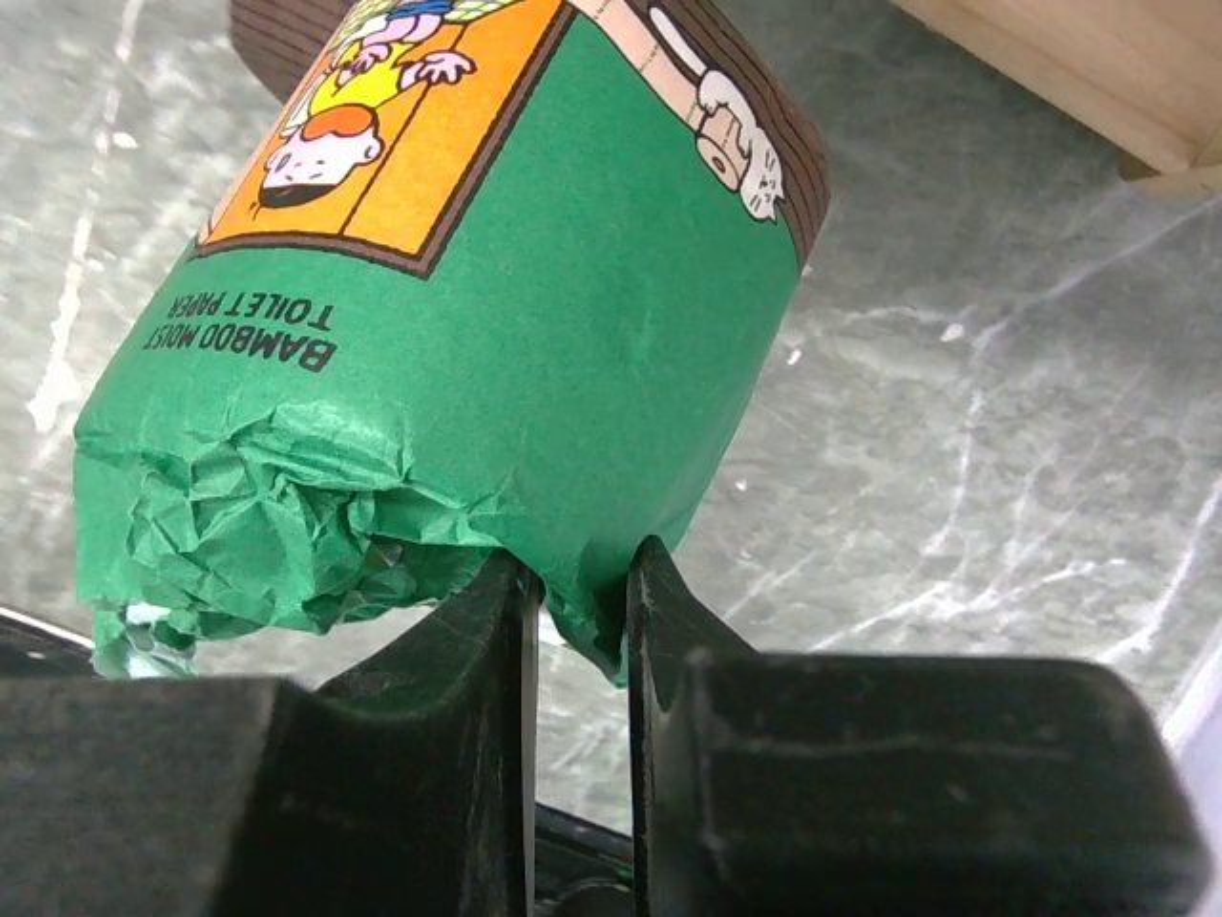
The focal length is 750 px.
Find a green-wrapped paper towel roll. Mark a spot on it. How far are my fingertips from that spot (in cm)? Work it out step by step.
Where the fingertips would meet: pixel (609, 538), depth ≈ 14.9 cm
Green-wrapped paper towel roll: pixel (472, 316), depth ≈ 10.8 cm
Ahead = object depth − fingertip depth = 10.8 − 14.9 = -4.1 cm
Right of the fingertips ≈ -1.9 cm
Down from the fingertips ≈ -3.6 cm
Total distance = √(ahead² + right² + down²) = √((-4.1)² + (-1.9)² + (-3.6)²) = 5.8 cm
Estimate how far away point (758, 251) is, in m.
0.14
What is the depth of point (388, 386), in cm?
10.1
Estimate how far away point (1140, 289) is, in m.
0.35
